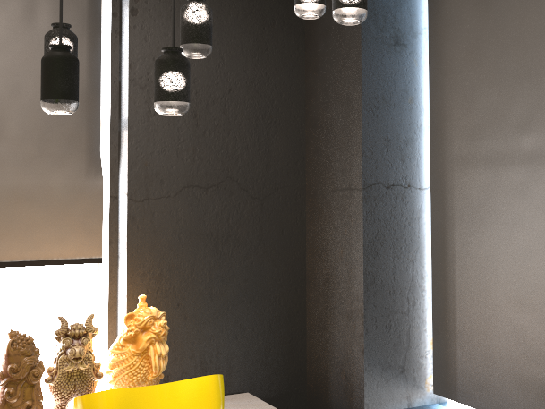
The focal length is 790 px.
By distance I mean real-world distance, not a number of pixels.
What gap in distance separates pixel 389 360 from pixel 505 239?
0.98m

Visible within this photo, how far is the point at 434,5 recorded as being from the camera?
437cm

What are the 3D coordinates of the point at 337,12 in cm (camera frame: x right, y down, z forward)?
(205, -601, 2445)

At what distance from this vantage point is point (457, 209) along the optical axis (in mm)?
4219

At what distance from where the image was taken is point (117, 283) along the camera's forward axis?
4.65 m

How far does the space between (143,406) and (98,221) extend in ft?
4.81

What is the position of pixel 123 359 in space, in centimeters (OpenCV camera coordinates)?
(-73, 75, 400)

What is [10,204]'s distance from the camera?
4.41m

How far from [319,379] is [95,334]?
1.44m

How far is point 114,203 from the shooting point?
183 inches

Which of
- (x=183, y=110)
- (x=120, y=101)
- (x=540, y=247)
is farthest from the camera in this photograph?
(x=183, y=110)

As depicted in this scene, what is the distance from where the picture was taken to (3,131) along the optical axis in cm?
440

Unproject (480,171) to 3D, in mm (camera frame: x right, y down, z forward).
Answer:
(1077, -170, 4043)

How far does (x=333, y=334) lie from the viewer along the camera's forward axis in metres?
4.61

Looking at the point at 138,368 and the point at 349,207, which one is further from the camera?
the point at 349,207

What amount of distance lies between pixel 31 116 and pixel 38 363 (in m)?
1.37

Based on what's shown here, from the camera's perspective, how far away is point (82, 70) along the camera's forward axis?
457 cm

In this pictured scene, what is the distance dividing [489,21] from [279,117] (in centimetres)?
145

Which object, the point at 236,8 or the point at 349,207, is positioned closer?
the point at 349,207

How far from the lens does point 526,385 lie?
12.4 ft

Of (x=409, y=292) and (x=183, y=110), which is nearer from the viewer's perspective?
(x=409, y=292)

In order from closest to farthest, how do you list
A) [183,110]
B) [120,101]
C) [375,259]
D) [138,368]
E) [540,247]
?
[540,247] < [138,368] < [375,259] < [120,101] < [183,110]

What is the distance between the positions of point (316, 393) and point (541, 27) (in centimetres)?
251
